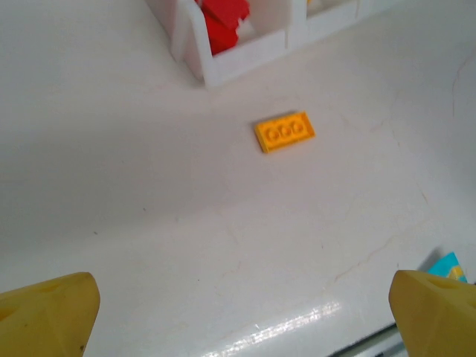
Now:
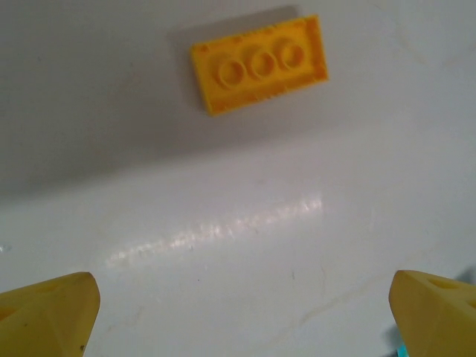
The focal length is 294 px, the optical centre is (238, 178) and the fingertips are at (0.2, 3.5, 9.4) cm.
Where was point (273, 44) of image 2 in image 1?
[289, 123]
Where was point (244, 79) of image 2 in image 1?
[279, 138]
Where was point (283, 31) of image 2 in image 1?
[293, 118]
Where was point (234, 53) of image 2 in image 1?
[274, 127]
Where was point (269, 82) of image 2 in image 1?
[290, 139]
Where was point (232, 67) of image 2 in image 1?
[274, 133]
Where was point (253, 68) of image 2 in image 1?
[283, 133]
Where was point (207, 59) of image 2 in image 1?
[263, 130]
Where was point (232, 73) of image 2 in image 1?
[274, 135]
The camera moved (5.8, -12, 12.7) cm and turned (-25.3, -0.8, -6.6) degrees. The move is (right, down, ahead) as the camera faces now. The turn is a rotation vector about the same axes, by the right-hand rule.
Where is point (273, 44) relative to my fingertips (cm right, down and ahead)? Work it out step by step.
Same point in image 1: (289, 123)
Lens distortion: small
With the camera's turn undone = (289, 123) rotated by (25.3, 0.8, 6.6) degrees = (320, -26)
Shift in y = -26 - 44 = -70 px
Pixels from centre = -26 - 178 = -204 px
Depth = (focal length · move down - pixels from centre · move ahead) / shift = (294 · (-12) - (-204) · 12.7) / (-70) = (-3528 - (-2590.8)) / (-70) = -937.2 / (-70) = 13.4 cm
Right of the camera = (x - centre x) · depth / focal length = (273 - 238) · 13.4 / 294 = 1.6 cm
Down from the camera = (y - centre y) · depth / focal length = (44 - 178) · 13.4 / 294 = -6.1 cm
Offset = (right, down, depth) - fingertips = (1.6, -6.1, 13.4) - (0.2, 3.5, 9.4) = (1.4, -9.6, 4.0) cm
Between the fingers? no
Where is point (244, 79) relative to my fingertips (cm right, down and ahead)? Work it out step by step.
Same point in image 1: (279, 138)
Lens distortion: small
With the camera's turn undone = (279, 138) rotated by (25.3, 0.8, 6.6) degrees = (305, -6)
Shift in y = -6 - 79 = -85 px
Pixels from centre = -6 - 178 = -184 px
Depth = (focal length · move down - pixels from centre · move ahead) / shift = (294 · (-12) - (-184) · 12.7) / (-85) = (-3528 - (-2336.8)) / (-85) = -1191.2 / (-85) = 14.0 cm
Right of the camera = (x - centre x) · depth / focal length = (244 - 238) · 14.0 / 294 = 0.3 cm
Down from the camera = (y - centre y) · depth / focal length = (79 - 178) · 14.0 / 294 = -4.7 cm
Offset = (right, down, depth) - fingertips = (0.3, -4.7, 14.0) - (0.2, 3.5, 9.4) = (0.1, -8.2, 4.6) cm
Between the fingers? no
